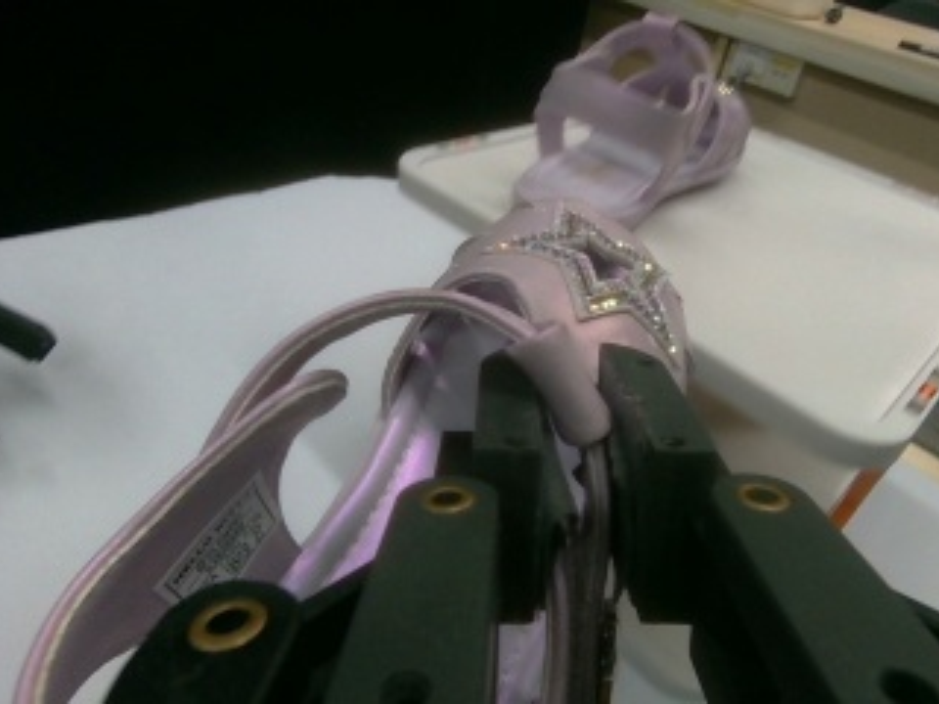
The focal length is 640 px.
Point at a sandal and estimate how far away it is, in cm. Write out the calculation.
Location: (664, 118)
Edge pixels: (518, 186), (713, 79)
Span in pixels = √((713 − 518)² + (186 − 79)²) = 222 px
Real span ≈ 8.8 cm
Depth = focal length × real span / span in pixels = 640 × 8.8 / 222 = 25.4 cm
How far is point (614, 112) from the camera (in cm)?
24.1
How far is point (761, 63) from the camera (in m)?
1.53
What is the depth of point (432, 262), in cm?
56.2
